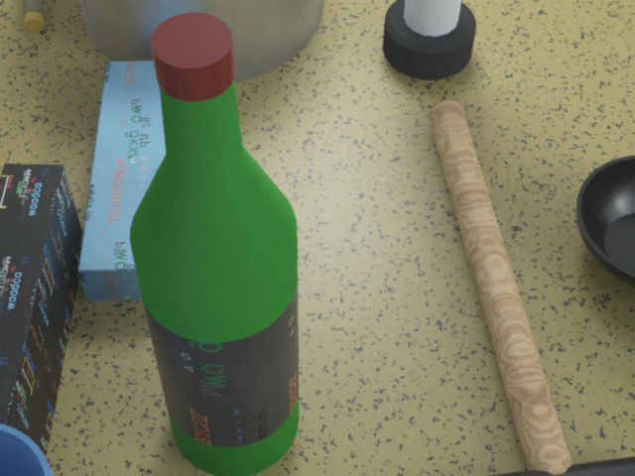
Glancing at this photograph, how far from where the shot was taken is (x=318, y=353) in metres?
0.65

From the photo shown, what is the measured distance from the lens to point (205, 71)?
376 millimetres

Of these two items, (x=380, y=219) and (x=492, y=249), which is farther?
(x=380, y=219)

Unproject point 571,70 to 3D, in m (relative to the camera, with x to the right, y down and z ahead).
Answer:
(0.196, -0.129, 0.803)

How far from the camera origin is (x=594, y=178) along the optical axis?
69.5cm

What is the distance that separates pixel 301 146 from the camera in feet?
2.47

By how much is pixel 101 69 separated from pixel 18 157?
10.1 cm

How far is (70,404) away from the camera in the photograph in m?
0.63

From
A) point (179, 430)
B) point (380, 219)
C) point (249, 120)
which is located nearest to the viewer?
point (179, 430)

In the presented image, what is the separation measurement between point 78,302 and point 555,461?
0.31 metres

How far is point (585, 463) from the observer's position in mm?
585

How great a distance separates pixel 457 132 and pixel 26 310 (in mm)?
323

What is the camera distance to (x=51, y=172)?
2.065 ft

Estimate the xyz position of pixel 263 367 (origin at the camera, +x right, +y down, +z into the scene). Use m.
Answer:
(-0.026, 0.063, 0.511)

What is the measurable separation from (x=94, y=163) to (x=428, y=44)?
25.8 centimetres

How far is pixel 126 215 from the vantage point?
2.196ft

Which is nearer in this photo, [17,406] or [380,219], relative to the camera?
[17,406]
